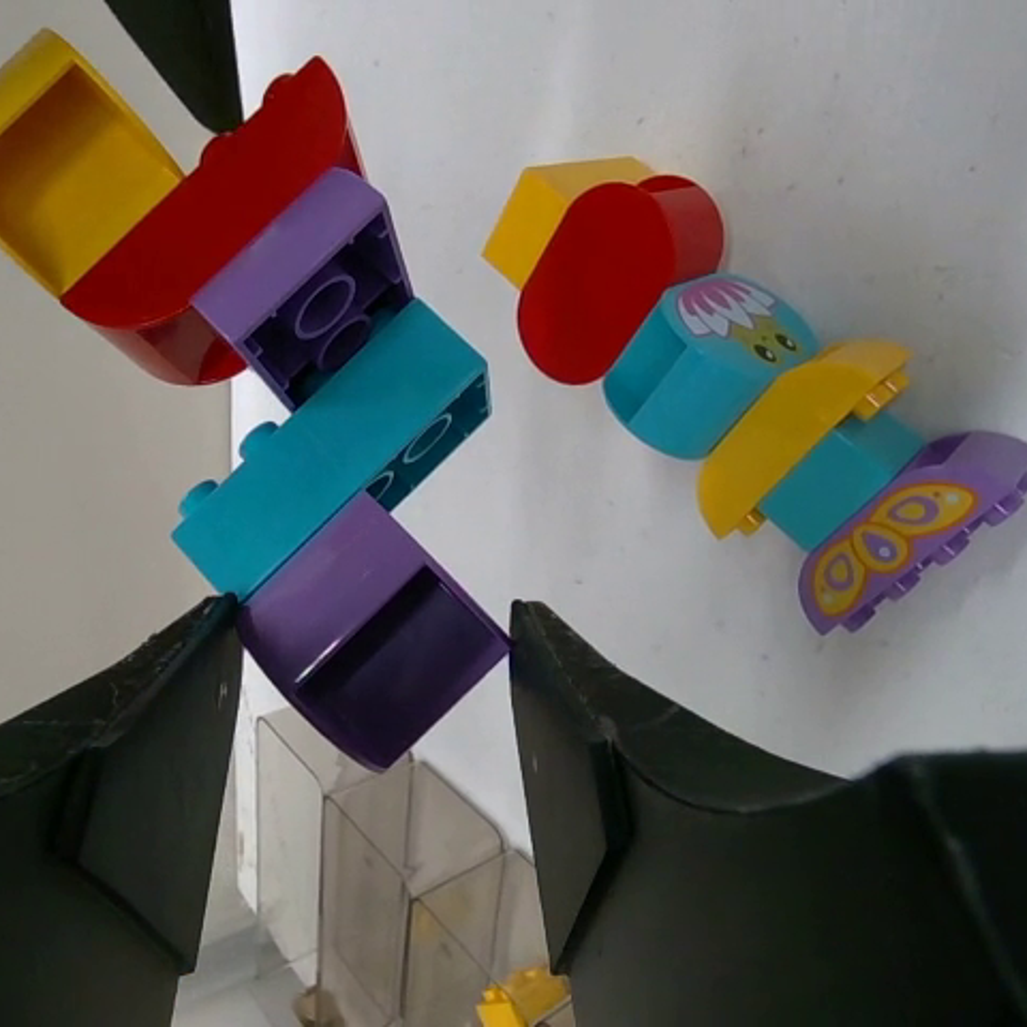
Seen from the reverse side of a transparent slide of this photo, which side of the purple brick located at (298,300) is the purple lego located at (968,480) on: right or left?
(a) right
(b) left
b
Which border of the image, left or right, is nearer to the purple lego located at (968,480)?
(a) left
(b) right
b
A gripper starting at the camera moves straight at a fixed speed. Which of the purple brick located at (298,300) or the purple lego located at (968,480) takes less time to reach?
(a) the purple lego
(b) the purple brick
b
After exchanging the positions of the purple brick located at (298,300) and the purple lego located at (968,480), would the camera see the purple lego located at (968,480) as the nearer of the two?
(a) no
(b) yes
b
If someone accidentally deleted half the image and the purple brick located at (298,300) vanished, which half went, right or left?
(a) left
(b) right
a
